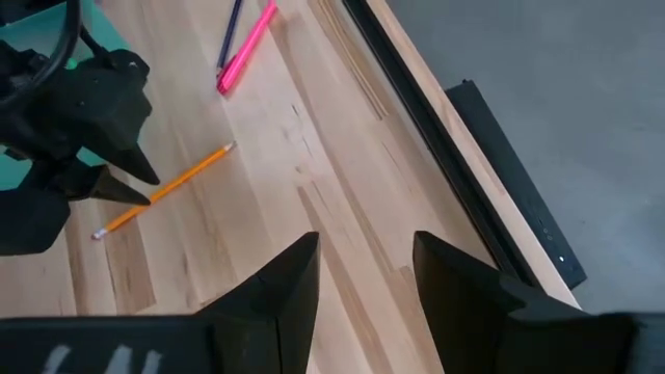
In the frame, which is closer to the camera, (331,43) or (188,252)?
(188,252)

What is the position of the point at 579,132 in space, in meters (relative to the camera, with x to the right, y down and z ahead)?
(0.860, -0.195, 1.190)

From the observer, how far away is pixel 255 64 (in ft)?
1.359

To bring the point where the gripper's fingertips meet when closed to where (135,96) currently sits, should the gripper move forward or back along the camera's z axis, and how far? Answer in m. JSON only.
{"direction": "forward", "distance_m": 0.129}

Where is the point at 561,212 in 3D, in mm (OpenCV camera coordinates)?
(749, 85, 1121)

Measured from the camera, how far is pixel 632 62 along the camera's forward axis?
1.238m

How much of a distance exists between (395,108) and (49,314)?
1.428ft

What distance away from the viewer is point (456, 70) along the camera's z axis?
1338 mm

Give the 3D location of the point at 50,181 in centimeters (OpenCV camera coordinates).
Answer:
(-19.5, -0.4, 22.6)

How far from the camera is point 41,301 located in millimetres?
365

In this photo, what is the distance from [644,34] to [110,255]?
5.881 ft

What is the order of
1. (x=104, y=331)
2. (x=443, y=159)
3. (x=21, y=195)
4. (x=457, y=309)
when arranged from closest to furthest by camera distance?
(x=104, y=331)
(x=457, y=309)
(x=21, y=195)
(x=443, y=159)

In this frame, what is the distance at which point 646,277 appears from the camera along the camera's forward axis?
1.030 metres

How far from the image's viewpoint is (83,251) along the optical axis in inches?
14.76

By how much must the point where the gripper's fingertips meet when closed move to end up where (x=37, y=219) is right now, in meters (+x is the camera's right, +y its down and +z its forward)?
(-0.198, 0.002, 0.099)

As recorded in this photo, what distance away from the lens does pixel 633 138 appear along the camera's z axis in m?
1.157

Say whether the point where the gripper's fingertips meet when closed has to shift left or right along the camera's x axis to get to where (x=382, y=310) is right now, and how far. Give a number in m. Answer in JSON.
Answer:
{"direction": "right", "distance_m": 0.031}

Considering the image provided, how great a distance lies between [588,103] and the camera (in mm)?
1217

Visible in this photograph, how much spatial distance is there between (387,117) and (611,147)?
119.9 centimetres

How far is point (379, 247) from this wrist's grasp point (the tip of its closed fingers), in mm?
224

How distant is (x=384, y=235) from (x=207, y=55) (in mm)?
320

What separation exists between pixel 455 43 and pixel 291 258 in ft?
4.965

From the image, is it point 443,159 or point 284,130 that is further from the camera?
point 284,130

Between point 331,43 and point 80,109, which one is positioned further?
point 331,43

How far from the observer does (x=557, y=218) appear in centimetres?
111.8

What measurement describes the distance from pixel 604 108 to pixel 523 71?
30.9 centimetres

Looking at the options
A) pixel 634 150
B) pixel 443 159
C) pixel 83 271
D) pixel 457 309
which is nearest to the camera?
pixel 457 309
